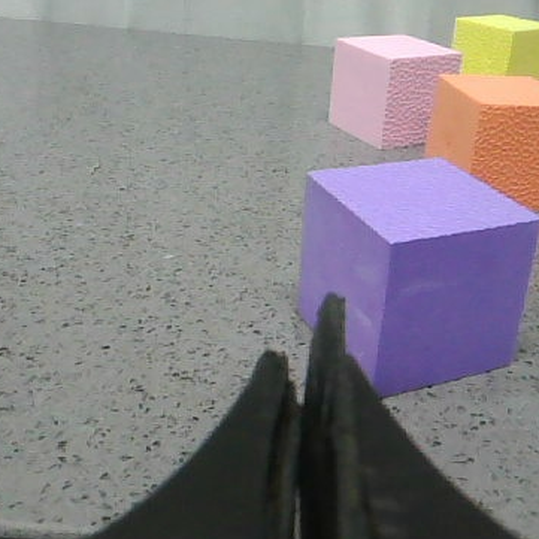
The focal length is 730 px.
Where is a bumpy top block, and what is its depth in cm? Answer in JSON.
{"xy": [497, 42], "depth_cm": 57.5}
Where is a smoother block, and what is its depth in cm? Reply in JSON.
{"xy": [384, 75], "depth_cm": 45.2}
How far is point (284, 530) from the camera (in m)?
0.09
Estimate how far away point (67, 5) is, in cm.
74.3
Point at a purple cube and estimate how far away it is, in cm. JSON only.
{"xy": [427, 251], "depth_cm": 22.4}
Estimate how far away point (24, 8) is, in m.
0.75
